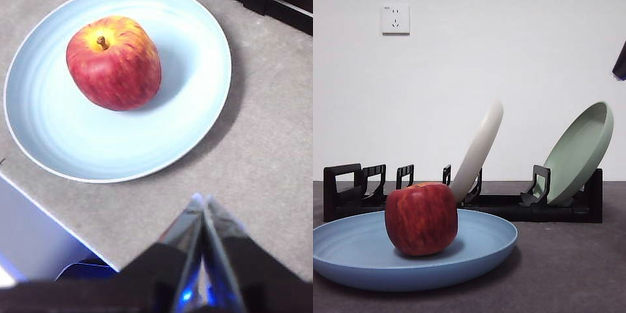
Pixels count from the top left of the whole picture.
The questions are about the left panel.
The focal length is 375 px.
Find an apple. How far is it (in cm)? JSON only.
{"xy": [114, 62], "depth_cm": 27.2}
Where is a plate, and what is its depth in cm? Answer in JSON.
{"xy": [181, 104], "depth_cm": 33.0}
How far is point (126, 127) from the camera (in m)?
0.326
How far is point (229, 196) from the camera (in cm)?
29.9
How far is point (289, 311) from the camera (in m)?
0.054
